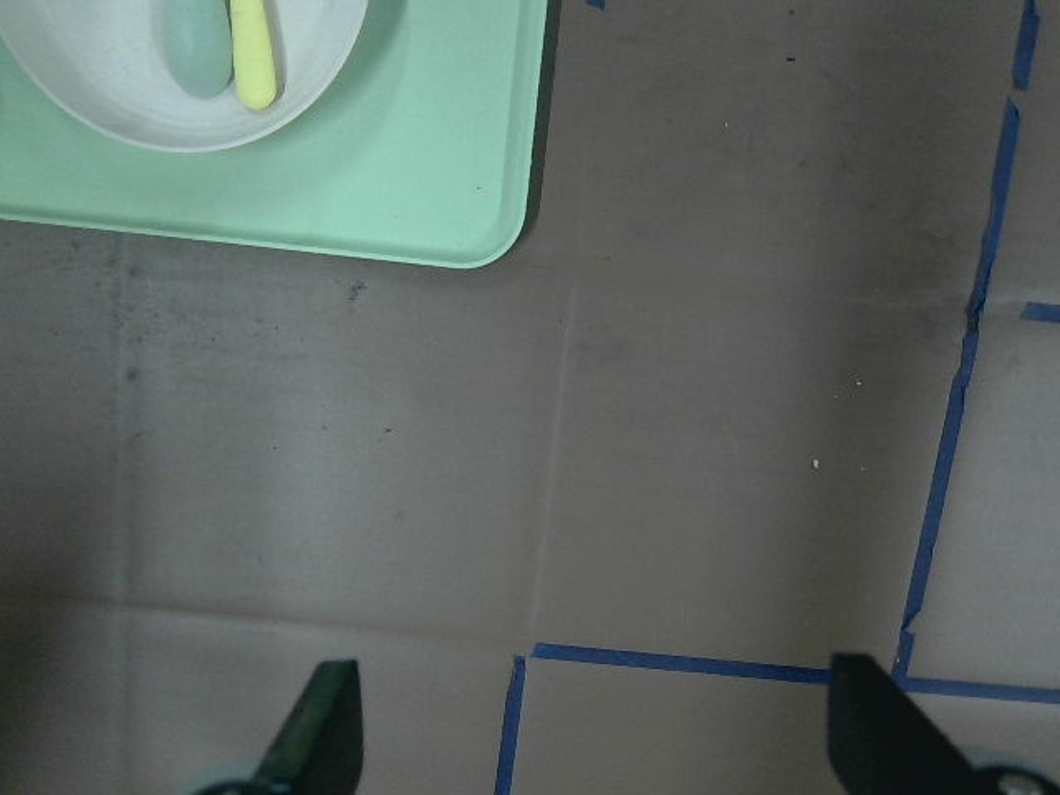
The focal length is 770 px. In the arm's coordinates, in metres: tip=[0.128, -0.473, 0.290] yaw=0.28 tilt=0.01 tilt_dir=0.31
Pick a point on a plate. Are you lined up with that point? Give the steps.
Plate: at (93, 57)
Going straight down, the gripper lands at: (548, 440)
Gap right in the image ≈ -0.241 m
Gap up in the image ≈ 0.219 m
Image right, in the arm's axes = (cos(yaw), sin(yaw)) = (cos(0.28), sin(0.28)) = (0.961, 0.276)
Image up, in the arm's axes = (-sin(yaw), cos(yaw)) = (-0.276, 0.961)
Move = gap right × image right + gap up × image up = -0.241 × (0.961, 0.276) + 0.219 × (-0.276, 0.961) = (-0.292, 0.144) m
New position = tip + move = (0.128, -0.473) + (-0.292, 0.144) = (-0.164, -0.329) m
Length of the move = √((-0.292)² + 0.144²) = 0.326 m
Lined up (within 0.02 m)? 0.326 ≥ 0.02, so no
